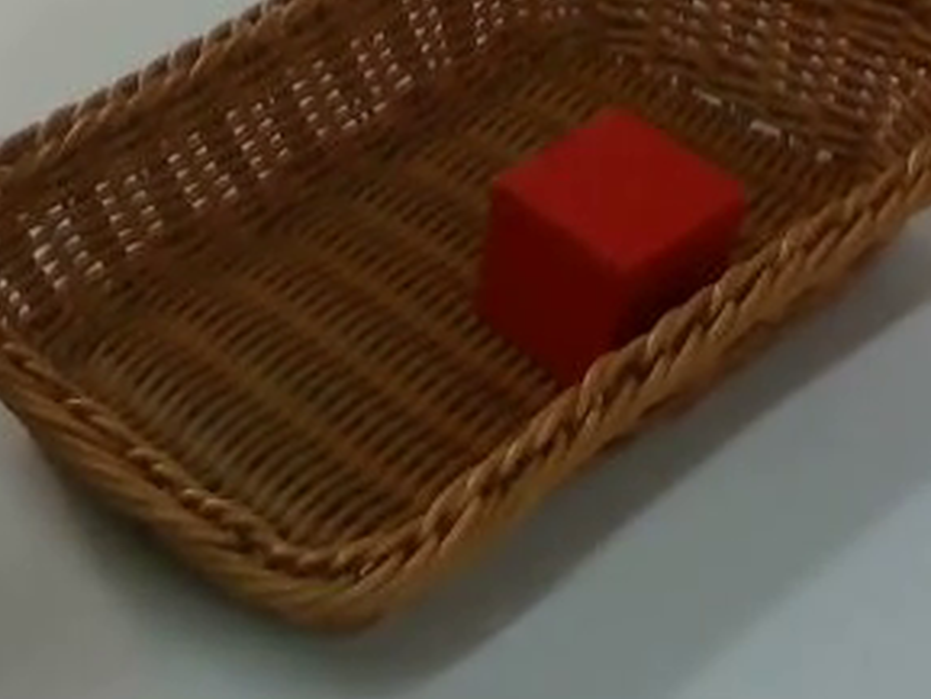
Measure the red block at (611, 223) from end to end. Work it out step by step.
Actual size ≈ 7.2 cm
Edge pixels: (483, 320), (697, 159)
Size in pixels = √((697 - 483)² + (320 - 159)²) = 268 px
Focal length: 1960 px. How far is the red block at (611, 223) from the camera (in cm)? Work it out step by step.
Depth = focal length · actual size / size in pixels = 1960 · 7.2 / 268 = 52.7 cm
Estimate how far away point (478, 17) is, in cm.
63.8
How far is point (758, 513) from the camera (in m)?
0.53
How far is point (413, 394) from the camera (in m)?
0.55
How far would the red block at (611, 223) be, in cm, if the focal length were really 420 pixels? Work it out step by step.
Depth = focal length · actual size / size in pixels = 420 · 7.2 / 268 = 11.3 cm
